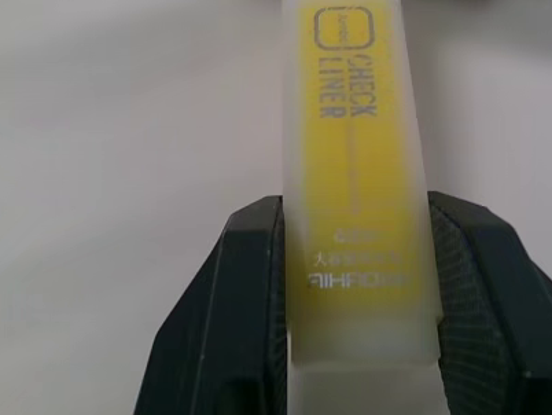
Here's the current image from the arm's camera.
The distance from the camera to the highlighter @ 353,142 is 4 inches.
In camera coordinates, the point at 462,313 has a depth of 3 inches.
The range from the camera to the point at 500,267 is 3 inches.
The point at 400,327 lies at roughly 3 inches from the camera.
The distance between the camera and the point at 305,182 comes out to 3 inches.
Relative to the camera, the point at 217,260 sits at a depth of 3 inches.
